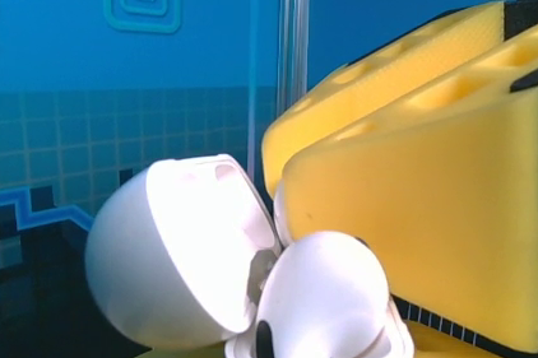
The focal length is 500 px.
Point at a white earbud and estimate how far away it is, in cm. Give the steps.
Position in the image: (324, 298)
Edge pixels: (261, 299), (388, 304)
Apparent size = √((388 - 261)² + (304 - 299)²) = 127 px
Actual size ≈ 1.5 cm
Distance from the camera = focal length × actual size / apparent size = 500 × 1.5 / 127 = 5.9 cm
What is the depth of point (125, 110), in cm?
65.0
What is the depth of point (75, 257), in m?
0.624
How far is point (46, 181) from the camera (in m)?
0.582
